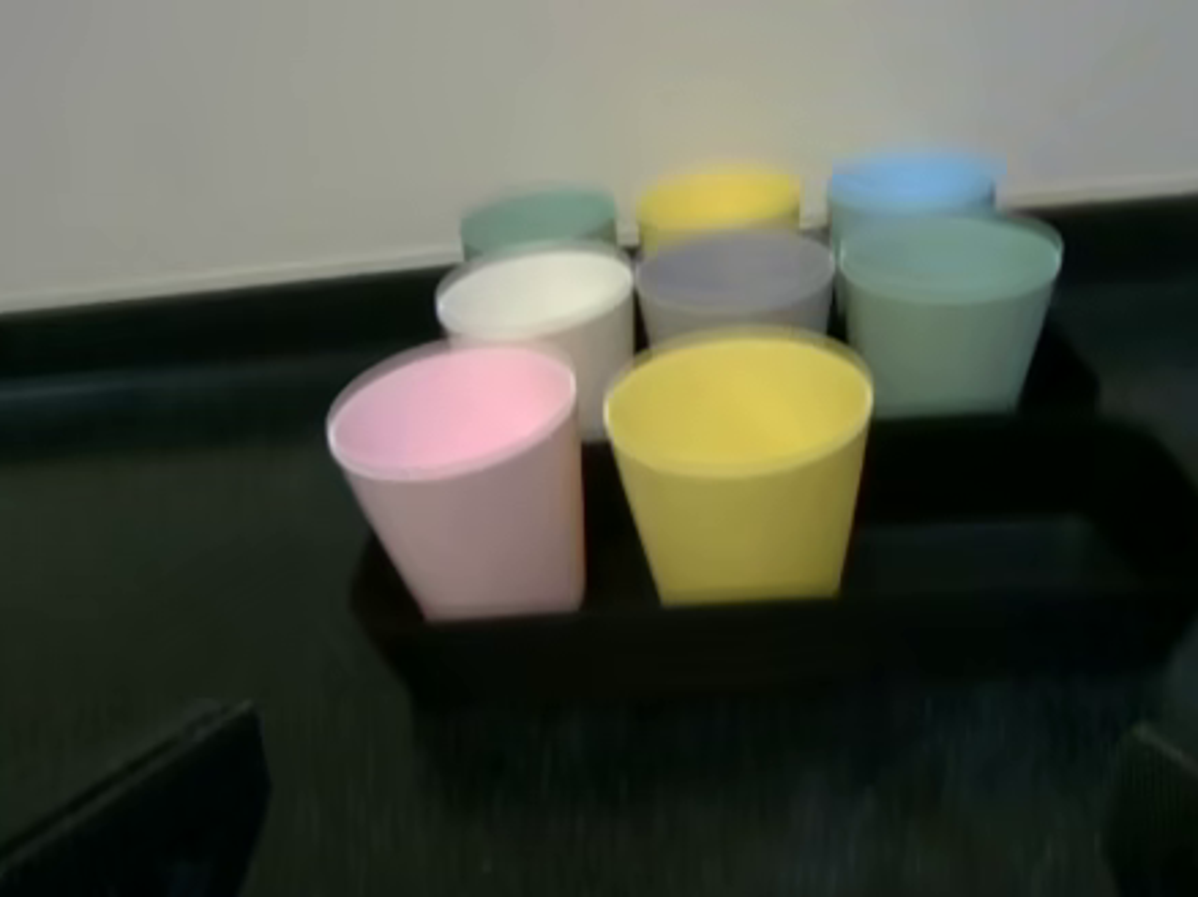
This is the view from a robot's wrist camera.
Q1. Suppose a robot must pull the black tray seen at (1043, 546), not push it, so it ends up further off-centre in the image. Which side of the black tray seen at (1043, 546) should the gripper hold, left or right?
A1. Right

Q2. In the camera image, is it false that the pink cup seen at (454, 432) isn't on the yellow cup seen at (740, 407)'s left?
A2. Yes

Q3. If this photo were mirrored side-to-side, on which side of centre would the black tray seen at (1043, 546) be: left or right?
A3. Left

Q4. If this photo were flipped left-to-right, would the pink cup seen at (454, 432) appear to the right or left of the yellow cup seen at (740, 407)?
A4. Right

